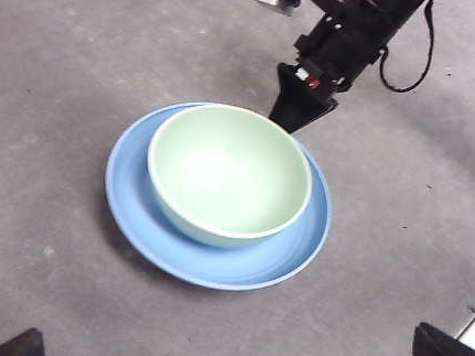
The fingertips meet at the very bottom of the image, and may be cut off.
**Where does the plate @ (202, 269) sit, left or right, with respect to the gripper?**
Left.

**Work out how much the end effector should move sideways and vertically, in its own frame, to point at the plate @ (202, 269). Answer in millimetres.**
26 millimetres to the left, 123 millimetres down.

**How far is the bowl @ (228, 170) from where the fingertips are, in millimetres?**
Around 387 millimetres.

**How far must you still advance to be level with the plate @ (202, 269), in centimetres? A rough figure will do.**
Around 29 centimetres.

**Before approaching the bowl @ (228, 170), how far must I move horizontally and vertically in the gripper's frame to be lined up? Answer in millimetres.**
3 millimetres to the left, 58 millimetres down.

